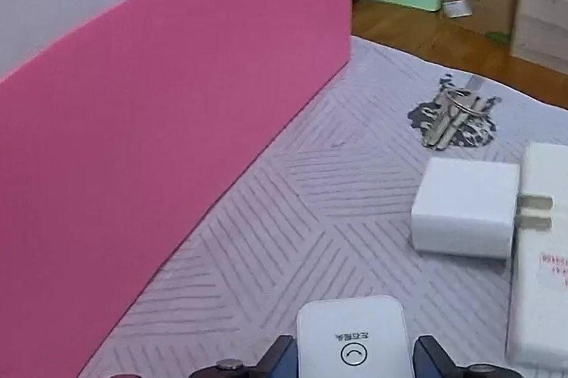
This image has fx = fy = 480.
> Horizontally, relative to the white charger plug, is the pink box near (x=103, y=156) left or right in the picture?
left
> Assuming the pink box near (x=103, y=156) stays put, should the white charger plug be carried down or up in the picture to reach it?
up
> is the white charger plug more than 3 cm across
yes
